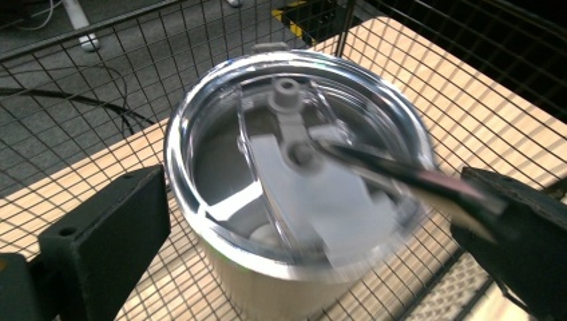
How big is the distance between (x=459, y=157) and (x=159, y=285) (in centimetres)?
30.6

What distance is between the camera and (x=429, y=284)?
232mm

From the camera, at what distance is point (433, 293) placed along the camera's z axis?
0.230 metres

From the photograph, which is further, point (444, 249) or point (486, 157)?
point (486, 157)

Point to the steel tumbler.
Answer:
[294, 194]

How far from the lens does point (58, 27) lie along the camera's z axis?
140.1cm

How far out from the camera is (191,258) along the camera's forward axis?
23.8 centimetres

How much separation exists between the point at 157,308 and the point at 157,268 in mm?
30

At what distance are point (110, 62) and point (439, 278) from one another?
1515mm

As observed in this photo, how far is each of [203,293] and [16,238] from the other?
170mm

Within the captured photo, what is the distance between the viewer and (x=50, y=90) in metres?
1.193

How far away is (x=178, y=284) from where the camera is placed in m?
0.227

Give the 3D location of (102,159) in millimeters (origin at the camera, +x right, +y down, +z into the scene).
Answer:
(-184, -1, 293)

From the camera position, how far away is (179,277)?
0.753ft

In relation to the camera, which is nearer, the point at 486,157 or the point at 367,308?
the point at 367,308

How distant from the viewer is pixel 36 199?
26.5 centimetres

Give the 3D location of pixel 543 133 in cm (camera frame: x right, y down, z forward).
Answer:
(29.4, -3.1, 32.6)
